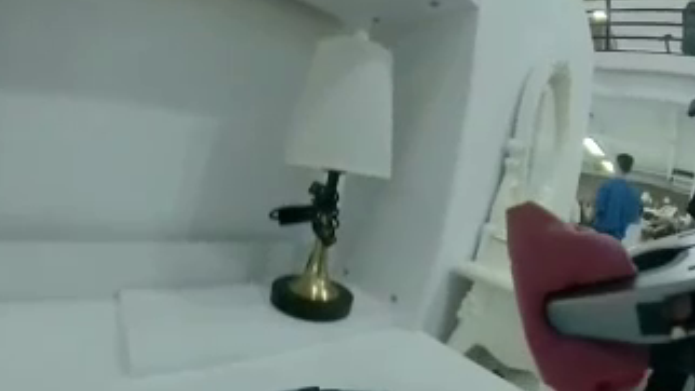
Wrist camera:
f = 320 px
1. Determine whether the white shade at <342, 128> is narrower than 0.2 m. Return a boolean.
True
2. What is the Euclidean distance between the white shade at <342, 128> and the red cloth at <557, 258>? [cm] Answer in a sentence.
The distance separating the white shade at <342, 128> and the red cloth at <557, 258> is roughly 29.3 cm.
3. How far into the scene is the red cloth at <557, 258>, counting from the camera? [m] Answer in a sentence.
The distance between the lens and the red cloth at <557, 258> is 0.158 m.
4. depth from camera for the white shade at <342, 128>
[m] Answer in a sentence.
In this image, the depth of the white shade at <342, 128> is roughly 0.393 m.
